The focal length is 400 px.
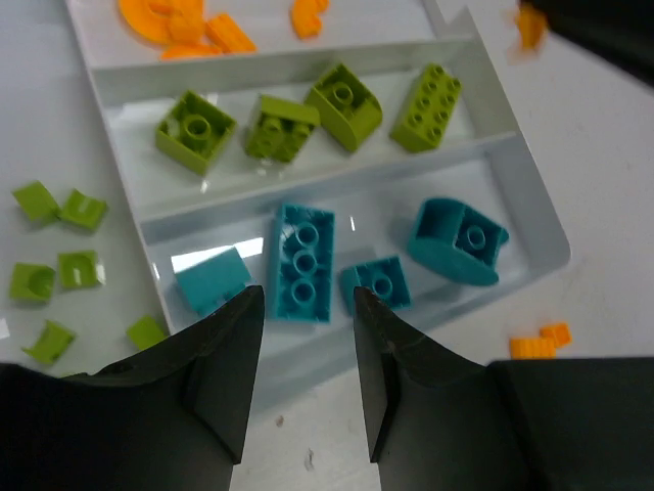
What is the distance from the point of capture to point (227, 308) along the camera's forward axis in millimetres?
116

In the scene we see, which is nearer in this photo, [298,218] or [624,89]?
[298,218]

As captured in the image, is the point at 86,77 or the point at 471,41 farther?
the point at 471,41

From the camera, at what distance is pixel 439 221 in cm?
25.2

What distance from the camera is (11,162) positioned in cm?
20.0

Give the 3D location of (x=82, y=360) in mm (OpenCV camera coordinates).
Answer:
(-120, 53, 192)

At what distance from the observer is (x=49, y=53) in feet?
0.713

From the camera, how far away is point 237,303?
12.2cm

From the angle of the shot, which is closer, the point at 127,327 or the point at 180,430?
the point at 180,430

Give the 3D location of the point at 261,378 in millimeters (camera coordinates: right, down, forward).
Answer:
(-37, 70, 219)

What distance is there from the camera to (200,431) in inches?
2.92

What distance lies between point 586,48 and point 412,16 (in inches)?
8.08

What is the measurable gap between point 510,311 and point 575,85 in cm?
24.6

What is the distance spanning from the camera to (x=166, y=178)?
0.731 ft

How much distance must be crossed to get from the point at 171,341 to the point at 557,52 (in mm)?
443

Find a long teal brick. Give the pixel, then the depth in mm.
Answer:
(302, 256), 221 mm

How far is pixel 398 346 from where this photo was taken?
0.289 ft

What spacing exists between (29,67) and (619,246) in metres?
0.454
